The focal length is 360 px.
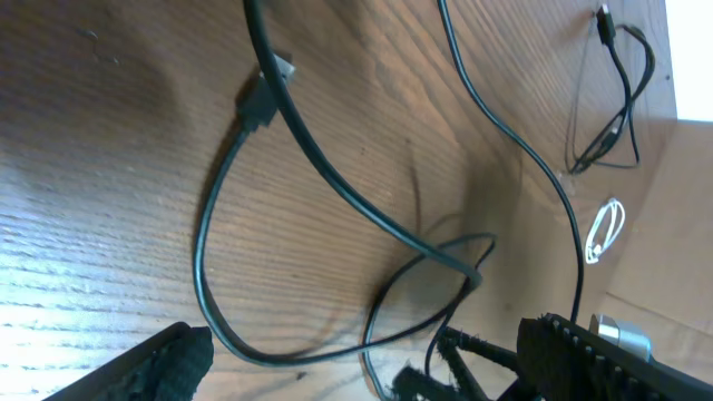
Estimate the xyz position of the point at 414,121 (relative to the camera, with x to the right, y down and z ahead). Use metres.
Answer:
(0.036, -0.052, 0.234)

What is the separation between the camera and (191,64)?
139mm

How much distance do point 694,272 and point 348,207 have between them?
83.0 cm

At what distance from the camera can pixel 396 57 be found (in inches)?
8.17

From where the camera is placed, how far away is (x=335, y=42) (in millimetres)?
179

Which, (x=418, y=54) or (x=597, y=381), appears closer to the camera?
(x=597, y=381)

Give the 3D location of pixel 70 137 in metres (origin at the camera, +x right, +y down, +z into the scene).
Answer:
(-0.098, -0.022, 0.121)

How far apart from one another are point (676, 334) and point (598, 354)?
884 millimetres

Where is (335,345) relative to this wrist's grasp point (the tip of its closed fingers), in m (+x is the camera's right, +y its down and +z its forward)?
(-0.015, 0.064, 0.151)

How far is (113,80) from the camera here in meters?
0.12

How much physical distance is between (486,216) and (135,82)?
29.4cm

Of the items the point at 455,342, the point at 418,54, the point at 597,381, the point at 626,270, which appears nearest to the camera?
the point at 597,381

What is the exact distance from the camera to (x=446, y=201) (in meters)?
0.28

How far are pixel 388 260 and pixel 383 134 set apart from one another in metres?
0.09

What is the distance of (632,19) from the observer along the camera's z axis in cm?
44.2

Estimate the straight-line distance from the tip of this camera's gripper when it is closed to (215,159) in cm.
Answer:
10.1

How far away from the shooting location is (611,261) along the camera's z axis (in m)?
0.73

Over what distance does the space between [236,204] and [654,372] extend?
155 mm

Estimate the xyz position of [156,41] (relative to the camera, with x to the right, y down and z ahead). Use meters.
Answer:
(-0.074, -0.059, 0.130)

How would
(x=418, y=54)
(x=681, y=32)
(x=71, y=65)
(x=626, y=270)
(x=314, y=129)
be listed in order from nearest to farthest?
(x=71, y=65) → (x=314, y=129) → (x=418, y=54) → (x=681, y=32) → (x=626, y=270)

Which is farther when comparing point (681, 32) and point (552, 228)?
point (681, 32)

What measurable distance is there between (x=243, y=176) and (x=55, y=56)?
0.252 feet

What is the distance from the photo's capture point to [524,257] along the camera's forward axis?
43.1 centimetres

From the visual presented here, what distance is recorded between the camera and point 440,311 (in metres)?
0.33

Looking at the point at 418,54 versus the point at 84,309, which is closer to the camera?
the point at 84,309

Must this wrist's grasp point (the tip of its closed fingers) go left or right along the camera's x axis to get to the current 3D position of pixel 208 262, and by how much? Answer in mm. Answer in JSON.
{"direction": "left", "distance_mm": 69}

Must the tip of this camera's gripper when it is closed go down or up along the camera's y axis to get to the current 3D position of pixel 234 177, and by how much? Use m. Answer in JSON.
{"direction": "up", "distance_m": 0.045}
